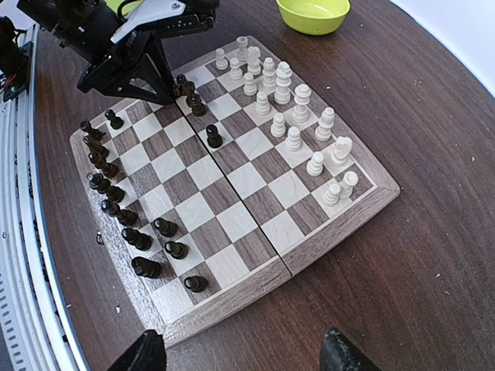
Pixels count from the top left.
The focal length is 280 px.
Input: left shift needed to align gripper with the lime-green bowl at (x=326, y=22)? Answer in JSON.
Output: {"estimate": false}
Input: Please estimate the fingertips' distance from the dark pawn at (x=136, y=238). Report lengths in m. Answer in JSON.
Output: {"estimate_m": 0.168}
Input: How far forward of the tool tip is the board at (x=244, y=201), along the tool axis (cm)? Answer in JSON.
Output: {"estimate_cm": 17.6}
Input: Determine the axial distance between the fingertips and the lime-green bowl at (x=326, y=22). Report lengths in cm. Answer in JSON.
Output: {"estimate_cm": 33.3}
